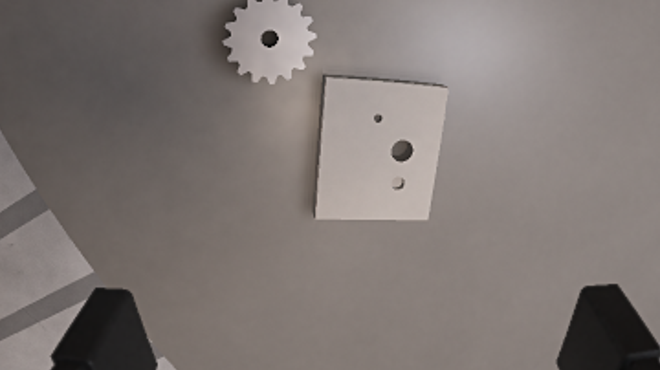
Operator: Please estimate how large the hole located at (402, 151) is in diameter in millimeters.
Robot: 12 millimeters
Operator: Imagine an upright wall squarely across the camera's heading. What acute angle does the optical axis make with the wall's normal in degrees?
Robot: 68°
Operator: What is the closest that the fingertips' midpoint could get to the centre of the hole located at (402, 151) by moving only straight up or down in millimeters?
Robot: 50 millimeters
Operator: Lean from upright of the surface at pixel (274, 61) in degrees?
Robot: 90°
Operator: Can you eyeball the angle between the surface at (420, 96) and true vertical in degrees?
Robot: 89°
